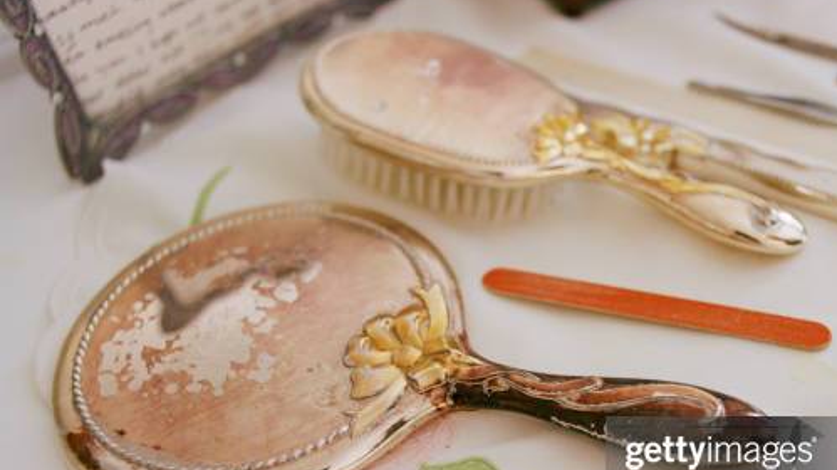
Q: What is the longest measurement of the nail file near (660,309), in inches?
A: 4.6 in
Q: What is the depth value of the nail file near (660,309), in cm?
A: 48.5 cm
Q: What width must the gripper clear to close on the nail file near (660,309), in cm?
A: 0.9 cm
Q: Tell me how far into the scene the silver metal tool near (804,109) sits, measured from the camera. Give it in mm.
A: 547 mm
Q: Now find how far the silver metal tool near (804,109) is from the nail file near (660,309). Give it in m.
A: 0.115 m
